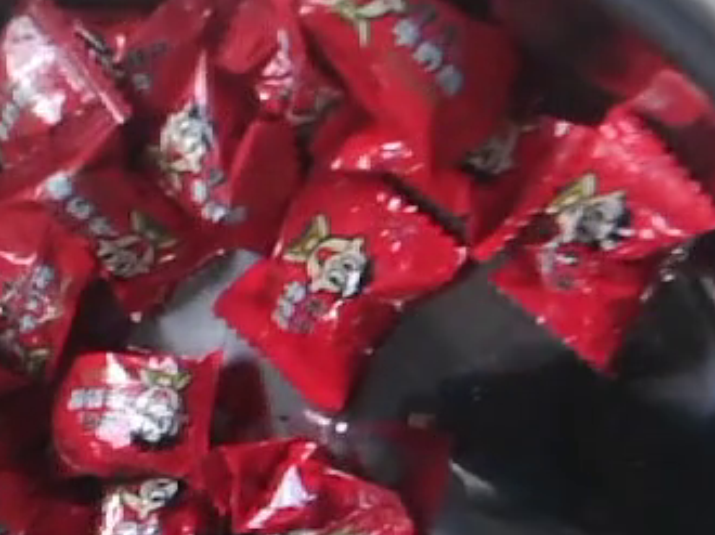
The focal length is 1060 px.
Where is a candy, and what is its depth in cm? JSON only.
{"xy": [358, 252], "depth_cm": 19.0}
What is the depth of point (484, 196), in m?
0.178
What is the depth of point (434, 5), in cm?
16.8
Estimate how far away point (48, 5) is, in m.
0.192
